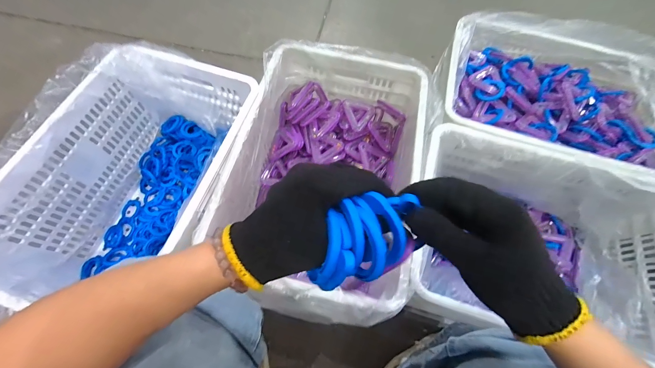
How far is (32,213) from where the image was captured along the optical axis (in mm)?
568

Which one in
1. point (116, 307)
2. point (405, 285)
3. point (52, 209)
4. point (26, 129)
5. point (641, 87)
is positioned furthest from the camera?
point (641, 87)

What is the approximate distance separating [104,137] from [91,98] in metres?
0.098

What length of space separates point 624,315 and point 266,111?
902mm

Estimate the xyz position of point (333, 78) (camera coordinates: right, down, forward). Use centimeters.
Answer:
(1.4, -27.3, 72.4)

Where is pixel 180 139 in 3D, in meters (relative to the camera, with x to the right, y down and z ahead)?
(-0.443, -0.135, 0.845)

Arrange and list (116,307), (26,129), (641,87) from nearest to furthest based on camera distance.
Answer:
(116,307) → (26,129) → (641,87)

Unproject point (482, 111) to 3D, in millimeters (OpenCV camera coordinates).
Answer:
(380, -179, 687)

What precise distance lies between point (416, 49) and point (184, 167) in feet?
4.439

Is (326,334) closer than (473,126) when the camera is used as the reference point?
No

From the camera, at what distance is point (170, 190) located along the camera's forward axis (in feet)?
2.631

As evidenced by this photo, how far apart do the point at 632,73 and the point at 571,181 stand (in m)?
0.371

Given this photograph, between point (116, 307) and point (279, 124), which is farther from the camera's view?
point (279, 124)

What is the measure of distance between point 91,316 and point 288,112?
634mm

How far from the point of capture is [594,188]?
61.7 cm

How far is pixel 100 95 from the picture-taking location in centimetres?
63.9

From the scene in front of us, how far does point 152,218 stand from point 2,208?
0.961 ft

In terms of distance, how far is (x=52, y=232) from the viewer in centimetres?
61.8

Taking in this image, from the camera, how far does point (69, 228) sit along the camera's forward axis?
25.82 inches

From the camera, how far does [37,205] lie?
1.874 ft

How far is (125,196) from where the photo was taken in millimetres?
797

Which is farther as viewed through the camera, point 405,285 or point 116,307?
point 405,285

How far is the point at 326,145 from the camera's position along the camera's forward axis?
2.531 ft
